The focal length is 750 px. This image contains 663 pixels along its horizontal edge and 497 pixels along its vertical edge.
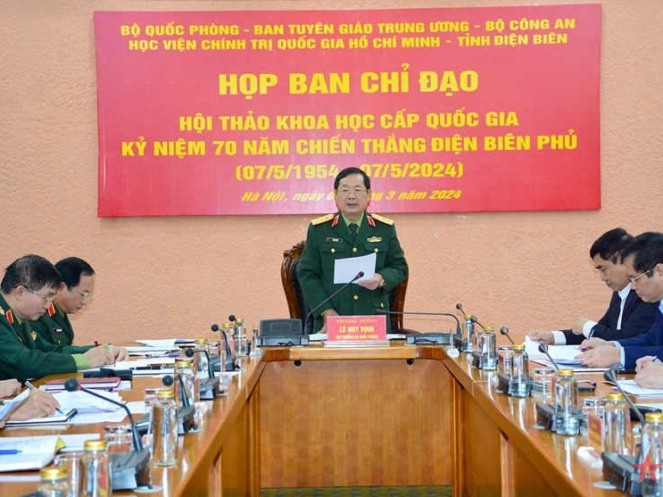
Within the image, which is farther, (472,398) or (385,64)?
(385,64)

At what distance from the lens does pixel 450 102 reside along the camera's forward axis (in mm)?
4424

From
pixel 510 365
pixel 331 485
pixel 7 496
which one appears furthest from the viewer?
pixel 331 485

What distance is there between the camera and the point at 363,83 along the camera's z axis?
4.44 metres

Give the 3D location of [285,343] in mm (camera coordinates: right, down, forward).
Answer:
(-201, 410, 3249)

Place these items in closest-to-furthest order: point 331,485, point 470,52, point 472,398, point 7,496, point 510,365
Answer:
point 7,496 → point 510,365 → point 472,398 → point 331,485 → point 470,52

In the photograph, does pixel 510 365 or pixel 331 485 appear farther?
pixel 331 485

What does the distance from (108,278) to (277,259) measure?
1.02 metres

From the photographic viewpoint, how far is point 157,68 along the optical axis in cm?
444

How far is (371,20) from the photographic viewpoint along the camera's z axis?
4426 mm

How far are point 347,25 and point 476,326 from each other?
6.27 feet

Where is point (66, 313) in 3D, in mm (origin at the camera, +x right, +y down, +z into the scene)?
(-1375, 338, 3918)

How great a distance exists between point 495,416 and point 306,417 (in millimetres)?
1385

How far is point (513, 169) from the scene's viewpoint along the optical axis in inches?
174

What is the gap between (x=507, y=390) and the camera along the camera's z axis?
2070mm

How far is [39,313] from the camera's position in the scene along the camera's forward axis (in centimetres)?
305

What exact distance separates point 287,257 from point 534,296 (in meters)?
1.60

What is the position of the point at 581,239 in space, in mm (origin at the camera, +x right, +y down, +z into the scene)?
(1513, -54, 4504)

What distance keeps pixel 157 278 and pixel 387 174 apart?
1.52 meters

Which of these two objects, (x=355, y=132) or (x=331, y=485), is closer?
(x=331, y=485)

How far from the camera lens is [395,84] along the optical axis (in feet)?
14.5

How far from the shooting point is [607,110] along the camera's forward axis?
4.49 meters

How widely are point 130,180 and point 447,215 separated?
1898 mm
